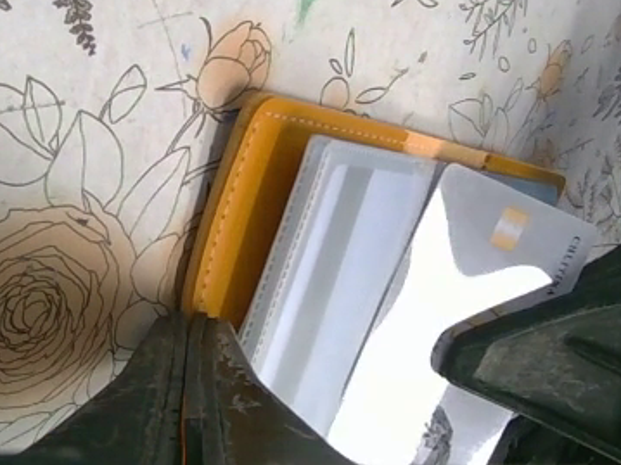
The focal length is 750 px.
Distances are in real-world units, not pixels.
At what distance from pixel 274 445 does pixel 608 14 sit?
225mm

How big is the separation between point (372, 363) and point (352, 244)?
40 mm

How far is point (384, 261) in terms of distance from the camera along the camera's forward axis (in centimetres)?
18.3

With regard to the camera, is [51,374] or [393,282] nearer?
[51,374]

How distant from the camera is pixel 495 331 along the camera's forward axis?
0.696 feet

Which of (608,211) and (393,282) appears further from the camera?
(608,211)

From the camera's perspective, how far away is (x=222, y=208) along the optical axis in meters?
0.143

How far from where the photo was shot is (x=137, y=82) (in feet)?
0.401

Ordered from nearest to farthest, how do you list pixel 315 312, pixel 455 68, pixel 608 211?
pixel 315 312 < pixel 455 68 < pixel 608 211

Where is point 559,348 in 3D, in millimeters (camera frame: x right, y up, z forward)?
(67, -32, 215)

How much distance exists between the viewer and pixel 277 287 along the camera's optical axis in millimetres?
155

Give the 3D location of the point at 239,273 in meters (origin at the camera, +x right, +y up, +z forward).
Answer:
(-0.015, -0.009, 0.153)

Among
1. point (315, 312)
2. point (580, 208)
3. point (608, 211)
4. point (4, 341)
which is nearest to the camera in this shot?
point (4, 341)

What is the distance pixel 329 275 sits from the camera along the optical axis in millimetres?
168

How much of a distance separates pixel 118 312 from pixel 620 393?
0.497 feet

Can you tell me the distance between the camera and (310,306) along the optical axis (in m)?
0.167

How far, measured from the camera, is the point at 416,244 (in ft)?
0.618

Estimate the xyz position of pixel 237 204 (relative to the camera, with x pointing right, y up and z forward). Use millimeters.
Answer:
(-15, 5, 145)

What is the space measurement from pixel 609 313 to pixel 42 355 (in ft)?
0.511

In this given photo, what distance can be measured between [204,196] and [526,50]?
0.408ft

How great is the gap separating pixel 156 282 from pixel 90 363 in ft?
0.065

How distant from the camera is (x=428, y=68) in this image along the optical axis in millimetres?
189

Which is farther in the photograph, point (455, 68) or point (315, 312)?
point (455, 68)
